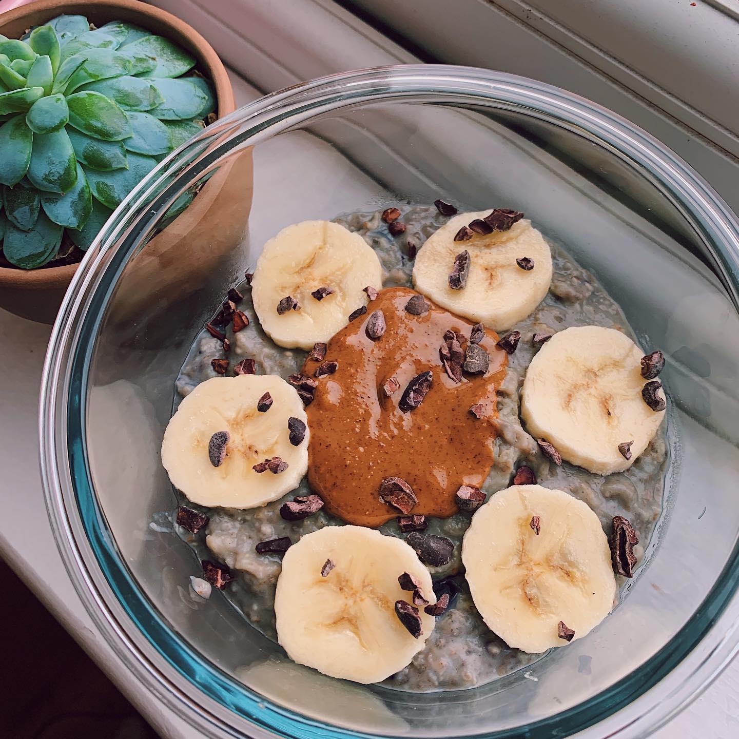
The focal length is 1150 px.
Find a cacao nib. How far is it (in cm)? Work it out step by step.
Pixel: (623, 547)
Edges: (621, 516), (624, 576)
Apparent span = sqrt((624 - 621)^2 + (576 - 516)^2) = 60 px
Actual span ≈ 1.3 cm
Distance = focal length * actual span / apparent span = 1150 * 1.3 / 60 = 24.9 cm
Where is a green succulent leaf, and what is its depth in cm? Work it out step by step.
Pixel: (129, 92)
Edges: (85, 85), (163, 99)
Apparent span = sqrt((163 - 85)^2 + (99 - 85)^2) = 79 px
Actual span ≈ 1.8 cm
Distance = focal length * actual span / apparent span = 1150 * 1.8 / 79 = 26.2 cm
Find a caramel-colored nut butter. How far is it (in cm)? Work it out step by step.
Pixel: (389, 431)
Edges: (365, 525), (434, 305)
Apparent span = sqrt((434 - 365)^2 + (525 - 305)^2) = 231 px
Actual span ≈ 5.1 cm
Distance = focal length * actual span / apparent span = 1150 * 5.1 / 231 = 25.4 cm
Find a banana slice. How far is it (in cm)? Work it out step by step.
Pixel: (539, 567)
Edges: (508, 488), (567, 641)
Apparent span = sqrt((567 - 508)^2 + (641 - 488)^2) = 164 px
Actual span ≈ 3.6 cm
Distance = focal length * actual span / apparent span = 1150 * 3.6 / 164 = 25.2 cm
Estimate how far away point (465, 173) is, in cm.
29.1
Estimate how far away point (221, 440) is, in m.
0.256
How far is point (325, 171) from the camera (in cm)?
29.0
